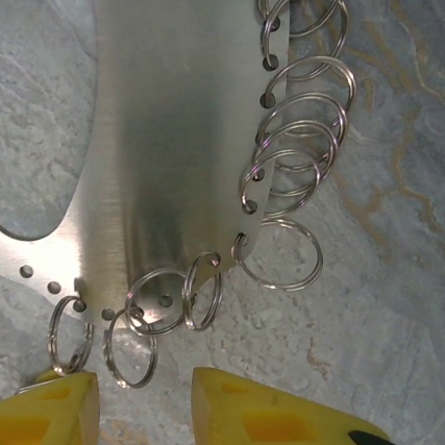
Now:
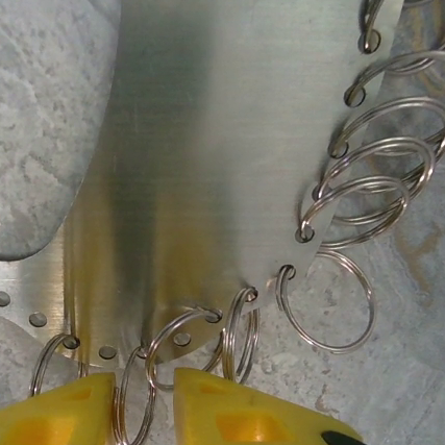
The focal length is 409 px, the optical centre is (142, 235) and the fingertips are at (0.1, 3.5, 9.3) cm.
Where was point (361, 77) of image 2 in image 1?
[269, 86]
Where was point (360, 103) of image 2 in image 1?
[273, 105]
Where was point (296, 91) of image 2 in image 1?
[221, 101]
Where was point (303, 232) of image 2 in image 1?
[248, 206]
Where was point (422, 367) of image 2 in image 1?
[398, 317]
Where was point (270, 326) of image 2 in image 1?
[252, 285]
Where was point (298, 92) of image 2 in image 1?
[223, 101]
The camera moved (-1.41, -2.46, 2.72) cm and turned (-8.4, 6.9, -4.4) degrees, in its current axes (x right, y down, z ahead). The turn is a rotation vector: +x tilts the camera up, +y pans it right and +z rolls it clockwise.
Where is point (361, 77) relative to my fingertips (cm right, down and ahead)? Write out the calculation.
Match in image 1: (269, 86)
Lens distortion: small
Without the rotation = (269, 86) rotated by (8.4, -6.9, 4.4) degrees = (237, 29)
Shift in x = 237 − 361 = -124 px
Pixels from centre = 237 − 142 = 95 px
Depth = (focal length × move right − pixels from centre × move ahead) / shift = (409 × (-1.41) − 95 × 2.72) / (-124) = (-576.69 − 258.4) / (-124) = -835.09 / (-124) = 6.7 cm
Right of the camera = (x − centre x) × depth / focal length = (361 − 142) × 6.7 / 409 = 3.6 cm
Down from the camera = (y − centre y) × depth / focal length = (77 − 235) × 6.7 / 409 = -2.6 cm
From the fingertips = (right, down, depth) − fingertips = (3.6, -2.6, 6.7) − (0.1, 3.5, 9.3) = (3.5, -6.1, -2.6) cm
Between the fingers? no
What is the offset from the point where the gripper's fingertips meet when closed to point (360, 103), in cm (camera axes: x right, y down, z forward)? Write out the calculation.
Match in image 1: (273, 105)
Lens distortion: small
Without the rotation = (273, 105) rotated by (8.4, -6.9, 4.4) degrees = (238, 50)
Shift in x = 238 − 360 = -122 px
Pixels from centre = 238 − 142 = 96 px
Depth = (focal length × move right − pixels from centre × move ahead) / shift = (409 × (-1.41) − 96 × 2.72) / (-122) = (-576.69 − 261.12) / (-122) = -837.81 / (-122) = 6.9 cm
Right of the camera = (x − centre x) × depth / focal length = (360 − 142) × 6.9 / 409 = 3.7 cm
Down from the camera = (y − centre y) × depth / focal length = (103 − 235) × 6.9 / 409 = -2.2 cm
From the fingertips = (right, down, depth) − fingertips = (3.7, -2.2, 6.9) − (0.1, 3.5, 9.3) = (3.6, -5.7, -2.4) cm
Between the fingers? no
